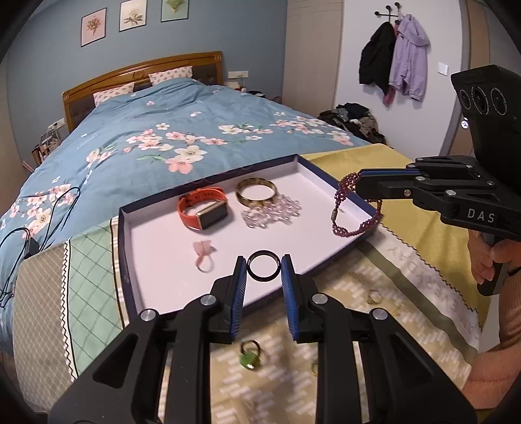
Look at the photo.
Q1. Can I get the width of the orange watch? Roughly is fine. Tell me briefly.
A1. Measured across, the orange watch comes to 6 centimetres.

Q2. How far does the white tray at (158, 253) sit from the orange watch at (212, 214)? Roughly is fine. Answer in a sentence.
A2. Going straight from the orange watch at (212, 214) to the white tray at (158, 253) covers 8 centimetres.

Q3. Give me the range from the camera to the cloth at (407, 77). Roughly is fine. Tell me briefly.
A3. The camera depth at the cloth at (407, 77) is 91 centimetres.

